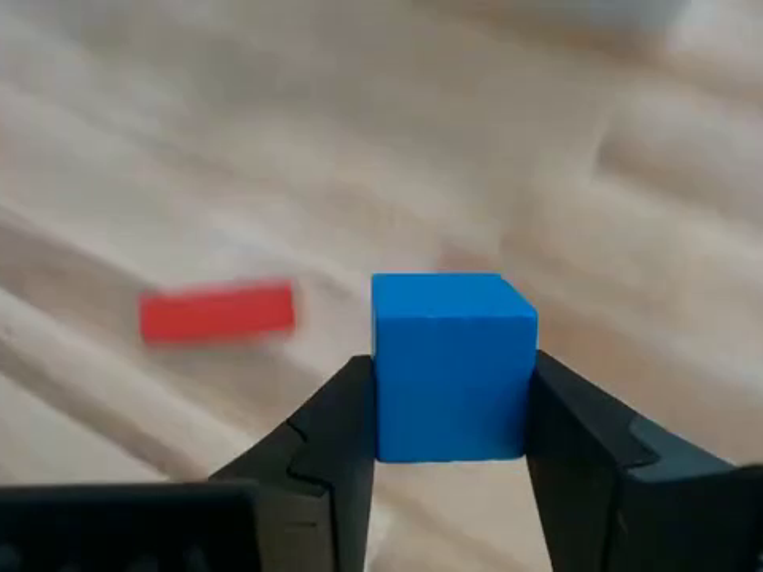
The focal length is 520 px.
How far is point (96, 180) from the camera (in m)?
0.282
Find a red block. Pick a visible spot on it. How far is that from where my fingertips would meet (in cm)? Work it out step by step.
Where the fingertips would meet: at (446, 374), depth ≈ 10.9 cm
Red block: at (224, 312), depth ≈ 26.1 cm
Ahead = object depth - fingertip depth = 26.1 - 10.9 = 15.2 cm
Right of the fingertips ≈ -9.7 cm
Down from the fingertips ≈ -0.6 cm
Total distance = √(ahead² + right² + down²) = √(15.2² + (-9.7)² + (-0.6)²) = 18.0 cm
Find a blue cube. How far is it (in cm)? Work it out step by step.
Pixel: (455, 323)
Opposite edges: (375, 367), (533, 367)
Apparent size = 533 - 375 = 158 px
Physical size ≈ 2.8 cm
Depth = focal length × physical size / apparent size = 520 × 2.8 / 158 = 9.2 cm
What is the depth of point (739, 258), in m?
0.210
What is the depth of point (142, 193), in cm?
27.5
